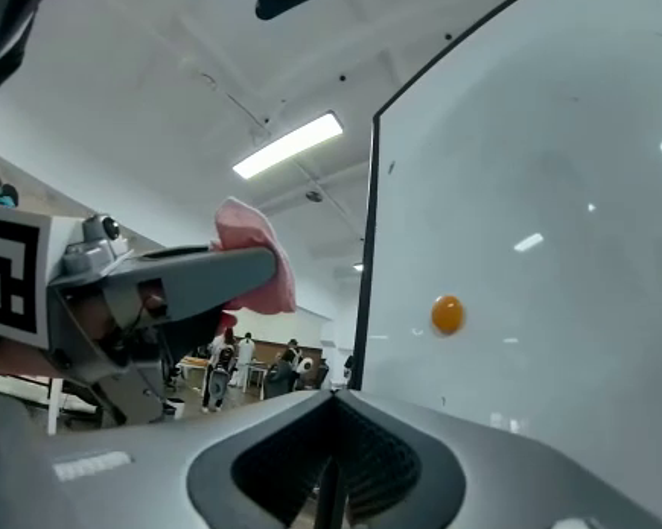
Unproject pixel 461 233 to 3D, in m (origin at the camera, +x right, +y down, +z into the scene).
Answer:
(0.125, -0.031, 0.202)

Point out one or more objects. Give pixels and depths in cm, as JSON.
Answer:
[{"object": "cloth", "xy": [247, 228], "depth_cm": 15.9}]

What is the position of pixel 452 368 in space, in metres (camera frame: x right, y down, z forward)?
(0.101, 0.086, 0.166)

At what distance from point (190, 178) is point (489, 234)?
3.667 m

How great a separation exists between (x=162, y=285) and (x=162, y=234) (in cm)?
325.1

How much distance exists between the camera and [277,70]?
1967 mm

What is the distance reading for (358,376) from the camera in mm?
245

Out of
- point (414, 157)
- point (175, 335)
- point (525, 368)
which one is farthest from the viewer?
point (414, 157)

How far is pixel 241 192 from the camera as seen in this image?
359.1 cm

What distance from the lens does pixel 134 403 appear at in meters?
0.111

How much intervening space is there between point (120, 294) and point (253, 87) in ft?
9.667

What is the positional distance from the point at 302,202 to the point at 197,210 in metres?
1.585

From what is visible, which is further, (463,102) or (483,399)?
(463,102)

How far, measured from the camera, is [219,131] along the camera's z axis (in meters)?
2.662

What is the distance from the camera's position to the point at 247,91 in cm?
218.8

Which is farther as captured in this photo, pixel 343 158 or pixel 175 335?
pixel 343 158

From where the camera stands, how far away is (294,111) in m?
2.404

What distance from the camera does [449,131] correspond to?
0.252 meters
